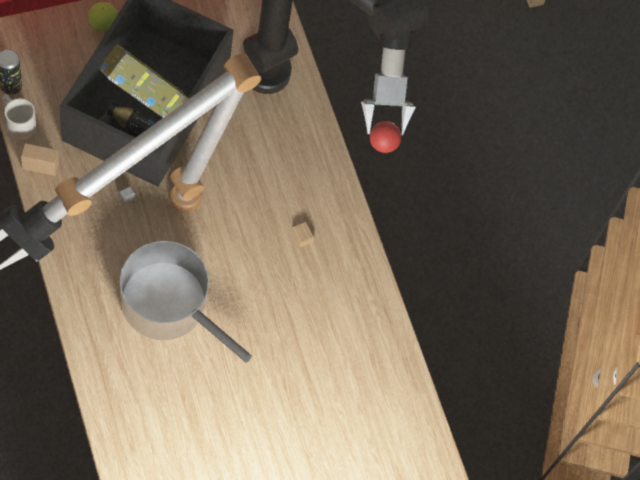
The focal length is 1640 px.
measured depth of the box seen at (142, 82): 374 cm
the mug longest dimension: 9 cm
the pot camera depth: 378 cm
